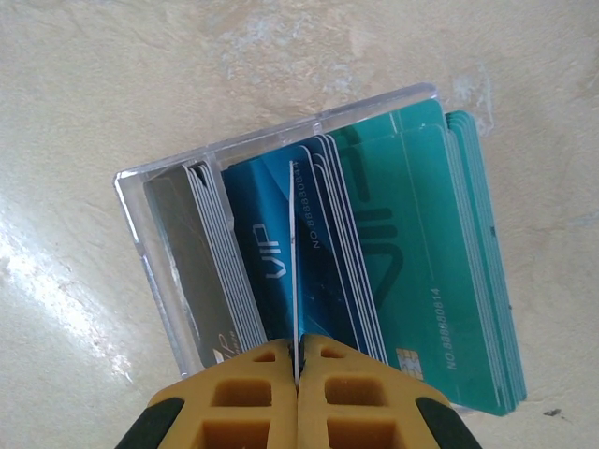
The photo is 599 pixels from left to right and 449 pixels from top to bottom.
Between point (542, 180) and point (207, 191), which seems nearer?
point (207, 191)

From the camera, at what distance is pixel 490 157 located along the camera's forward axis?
0.556 ft

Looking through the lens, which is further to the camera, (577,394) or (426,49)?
(577,394)

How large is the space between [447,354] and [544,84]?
0.134 meters

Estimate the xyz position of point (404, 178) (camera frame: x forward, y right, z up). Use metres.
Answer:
(0.104, 0.030, 0.012)

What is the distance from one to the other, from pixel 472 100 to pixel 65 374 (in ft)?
0.745

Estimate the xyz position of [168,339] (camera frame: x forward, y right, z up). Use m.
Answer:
(0.173, -0.060, -0.055)

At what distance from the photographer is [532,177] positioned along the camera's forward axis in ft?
0.564

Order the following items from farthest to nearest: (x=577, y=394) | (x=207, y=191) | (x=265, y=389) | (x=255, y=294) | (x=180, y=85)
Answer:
1. (x=577, y=394)
2. (x=180, y=85)
3. (x=255, y=294)
4. (x=207, y=191)
5. (x=265, y=389)

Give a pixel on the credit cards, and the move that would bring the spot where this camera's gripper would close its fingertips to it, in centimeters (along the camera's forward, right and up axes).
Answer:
(412, 271), offset (1.8, 3.4, 1.9)

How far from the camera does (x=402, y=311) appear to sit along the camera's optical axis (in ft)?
0.389

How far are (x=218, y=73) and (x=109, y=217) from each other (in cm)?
8.0

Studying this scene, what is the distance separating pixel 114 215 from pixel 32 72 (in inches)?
2.66

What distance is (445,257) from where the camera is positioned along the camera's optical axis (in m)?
0.103

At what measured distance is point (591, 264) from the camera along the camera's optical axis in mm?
180

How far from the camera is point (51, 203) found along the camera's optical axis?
0.528 ft

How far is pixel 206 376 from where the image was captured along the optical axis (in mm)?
71

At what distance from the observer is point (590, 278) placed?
18.1cm
